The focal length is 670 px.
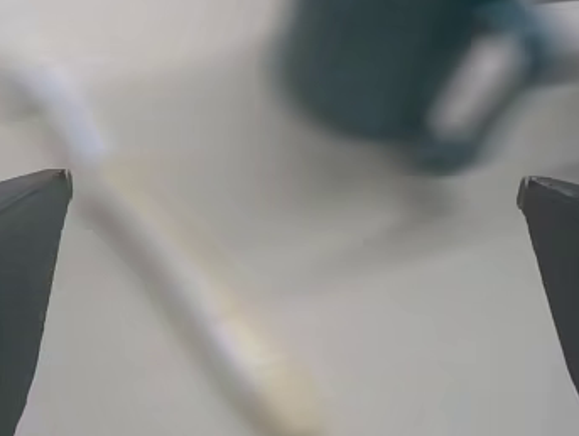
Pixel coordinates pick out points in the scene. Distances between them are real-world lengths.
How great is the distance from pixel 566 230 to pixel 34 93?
211mm

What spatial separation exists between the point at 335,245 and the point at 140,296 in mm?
67

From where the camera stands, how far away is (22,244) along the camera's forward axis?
0.262ft

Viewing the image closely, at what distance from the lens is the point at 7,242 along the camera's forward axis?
0.075 metres

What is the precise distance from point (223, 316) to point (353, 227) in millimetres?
56

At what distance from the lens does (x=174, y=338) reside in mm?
210

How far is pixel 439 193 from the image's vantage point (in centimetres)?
24.6

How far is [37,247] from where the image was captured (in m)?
0.086

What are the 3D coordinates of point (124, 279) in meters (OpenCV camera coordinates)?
(-0.054, 0.020, 0.216)

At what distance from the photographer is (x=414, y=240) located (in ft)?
0.778

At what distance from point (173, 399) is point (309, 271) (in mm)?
60

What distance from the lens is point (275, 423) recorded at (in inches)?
7.98

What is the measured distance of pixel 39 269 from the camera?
0.086 meters

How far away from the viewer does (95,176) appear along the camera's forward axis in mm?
232

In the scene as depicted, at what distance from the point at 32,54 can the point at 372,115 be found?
135mm

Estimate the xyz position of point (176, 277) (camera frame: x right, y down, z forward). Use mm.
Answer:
(-37, 19, 219)

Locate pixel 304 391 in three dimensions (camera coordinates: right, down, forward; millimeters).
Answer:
(4, 52, 208)
